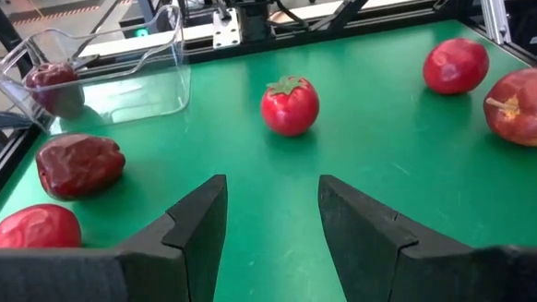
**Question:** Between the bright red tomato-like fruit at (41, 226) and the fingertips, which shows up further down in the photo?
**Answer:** the bright red tomato-like fruit at (41, 226)

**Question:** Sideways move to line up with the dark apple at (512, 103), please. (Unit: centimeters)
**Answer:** right 23.9 centimeters

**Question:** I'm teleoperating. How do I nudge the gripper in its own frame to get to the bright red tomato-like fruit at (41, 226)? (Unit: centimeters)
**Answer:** left 18.7 centimeters, down 10.0 centimeters, forward 11.2 centimeters

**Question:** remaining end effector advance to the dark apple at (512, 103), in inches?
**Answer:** 7.1 inches

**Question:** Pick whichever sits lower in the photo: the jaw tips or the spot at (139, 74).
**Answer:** the jaw tips

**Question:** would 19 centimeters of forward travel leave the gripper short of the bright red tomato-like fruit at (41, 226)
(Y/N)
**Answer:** N

